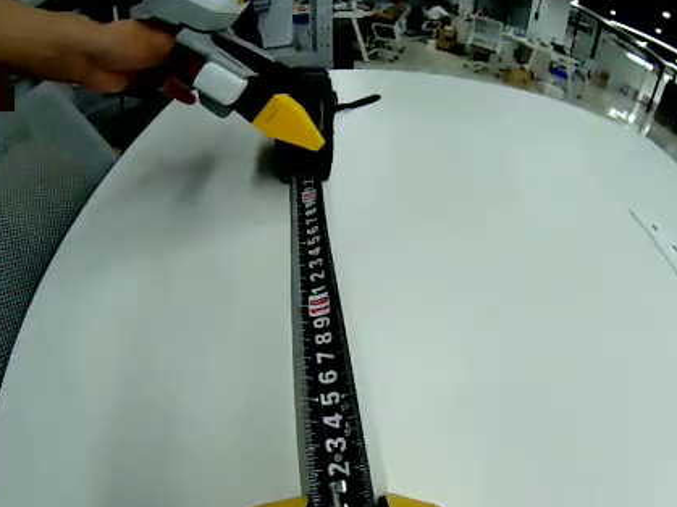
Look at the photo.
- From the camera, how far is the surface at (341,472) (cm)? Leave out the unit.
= 10.1
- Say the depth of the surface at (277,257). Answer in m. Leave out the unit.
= 0.204
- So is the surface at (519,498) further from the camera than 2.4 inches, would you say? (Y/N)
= Y.
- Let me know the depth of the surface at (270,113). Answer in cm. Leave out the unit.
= 20.5
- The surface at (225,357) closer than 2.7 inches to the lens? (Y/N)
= N.
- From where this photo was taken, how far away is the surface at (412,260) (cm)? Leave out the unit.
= 20.3
